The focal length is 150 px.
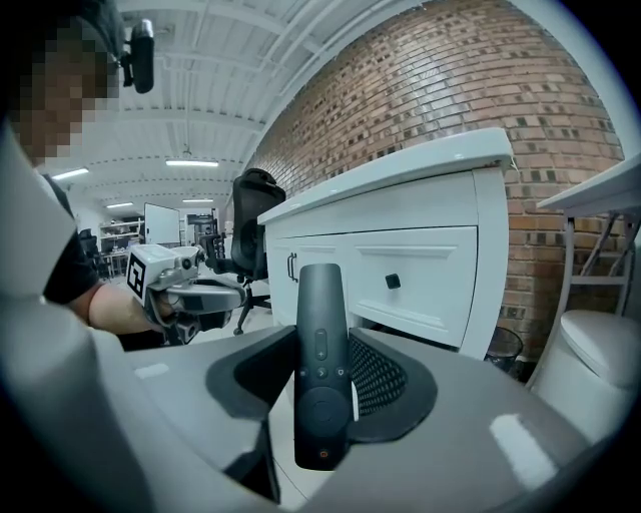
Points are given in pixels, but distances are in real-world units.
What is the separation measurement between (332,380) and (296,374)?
2.5cm

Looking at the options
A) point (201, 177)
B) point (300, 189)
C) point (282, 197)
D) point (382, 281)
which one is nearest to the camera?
point (382, 281)

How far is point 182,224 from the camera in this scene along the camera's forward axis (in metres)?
3.865

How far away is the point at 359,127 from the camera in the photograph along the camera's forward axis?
2.590 ft

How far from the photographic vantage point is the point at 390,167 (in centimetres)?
24.5

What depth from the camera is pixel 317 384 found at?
0.082 meters

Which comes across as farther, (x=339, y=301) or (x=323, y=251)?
(x=323, y=251)

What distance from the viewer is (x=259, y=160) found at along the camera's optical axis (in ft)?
7.638

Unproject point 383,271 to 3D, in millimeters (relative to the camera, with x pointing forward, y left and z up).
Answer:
(323, -138, -37)

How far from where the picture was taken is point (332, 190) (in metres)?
0.370

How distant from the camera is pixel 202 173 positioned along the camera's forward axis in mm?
3467

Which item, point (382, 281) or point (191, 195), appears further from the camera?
point (191, 195)

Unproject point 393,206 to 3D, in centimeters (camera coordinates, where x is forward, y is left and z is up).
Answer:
(28.7, -14.8, 9.8)

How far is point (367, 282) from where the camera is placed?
360 mm

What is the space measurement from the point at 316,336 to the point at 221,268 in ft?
3.787

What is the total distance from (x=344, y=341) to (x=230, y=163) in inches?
193.18

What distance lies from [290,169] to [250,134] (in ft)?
7.388

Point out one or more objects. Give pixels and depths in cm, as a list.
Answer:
- black remote control (322, 361): 9.0 cm
